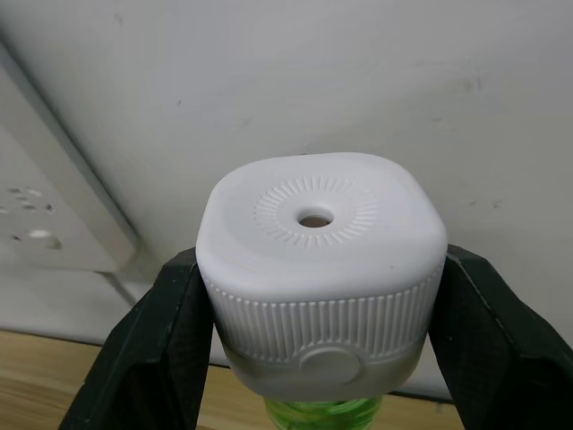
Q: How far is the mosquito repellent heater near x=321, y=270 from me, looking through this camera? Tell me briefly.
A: Looking through the camera, the mosquito repellent heater near x=321, y=270 is about 6.6 centimeters away.
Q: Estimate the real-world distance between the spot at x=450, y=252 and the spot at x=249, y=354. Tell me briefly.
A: The spot at x=450, y=252 and the spot at x=249, y=354 are 5.3 centimeters apart.
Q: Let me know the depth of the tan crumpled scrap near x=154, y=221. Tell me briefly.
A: I can't see the tan crumpled scrap here.
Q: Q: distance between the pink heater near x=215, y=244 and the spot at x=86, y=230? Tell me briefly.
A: There isn't a pink heater in this view.
